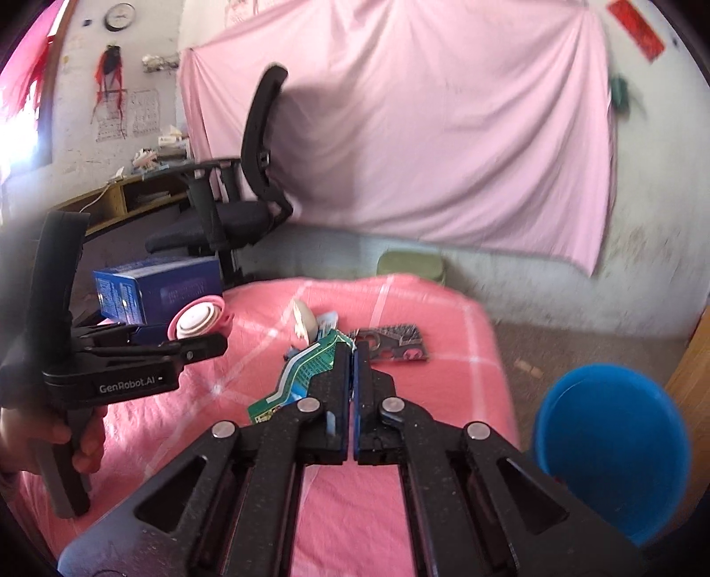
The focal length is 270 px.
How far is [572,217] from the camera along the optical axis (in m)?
0.75

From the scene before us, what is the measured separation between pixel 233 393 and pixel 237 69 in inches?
52.19

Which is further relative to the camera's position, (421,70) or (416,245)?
(416,245)

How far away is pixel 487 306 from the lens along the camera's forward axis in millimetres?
1075

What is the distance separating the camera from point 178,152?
3.426 feet

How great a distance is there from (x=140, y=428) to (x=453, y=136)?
104.5 cm

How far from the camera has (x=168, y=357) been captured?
0.440 ft

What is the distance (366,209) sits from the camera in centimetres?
102.5

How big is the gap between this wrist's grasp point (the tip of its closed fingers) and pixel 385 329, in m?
0.15

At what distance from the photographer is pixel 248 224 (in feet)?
2.58

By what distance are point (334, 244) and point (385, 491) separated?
1.11 m

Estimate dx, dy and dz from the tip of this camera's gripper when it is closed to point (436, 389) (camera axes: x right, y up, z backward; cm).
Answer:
(6.8, -4.9, -7.0)

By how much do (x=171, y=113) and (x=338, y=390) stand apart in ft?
5.75

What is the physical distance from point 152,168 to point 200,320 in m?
1.17

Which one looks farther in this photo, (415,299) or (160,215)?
(160,215)

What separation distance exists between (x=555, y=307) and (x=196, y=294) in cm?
128.4

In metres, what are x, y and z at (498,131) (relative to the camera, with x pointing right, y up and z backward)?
(0.508, 0.520, -0.725)

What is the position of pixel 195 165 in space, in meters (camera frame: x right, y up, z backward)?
(-0.414, 0.314, -0.594)

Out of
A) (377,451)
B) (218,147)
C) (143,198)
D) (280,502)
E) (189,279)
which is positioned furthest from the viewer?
(218,147)

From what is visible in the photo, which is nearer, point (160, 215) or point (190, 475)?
point (190, 475)

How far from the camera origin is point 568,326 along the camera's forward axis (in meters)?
0.96

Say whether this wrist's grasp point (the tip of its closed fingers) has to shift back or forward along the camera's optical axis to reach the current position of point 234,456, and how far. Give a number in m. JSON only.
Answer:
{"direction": "back", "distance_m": 0.071}

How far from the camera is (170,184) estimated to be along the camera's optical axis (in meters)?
1.01

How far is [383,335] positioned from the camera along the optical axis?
0.27m

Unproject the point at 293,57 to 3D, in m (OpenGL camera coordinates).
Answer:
(-0.230, 0.917, -0.806)

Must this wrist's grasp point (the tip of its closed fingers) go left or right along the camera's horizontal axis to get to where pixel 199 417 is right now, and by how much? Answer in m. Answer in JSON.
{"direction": "left", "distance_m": 0.120}

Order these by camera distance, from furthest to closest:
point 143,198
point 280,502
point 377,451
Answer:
point 143,198 > point 377,451 > point 280,502
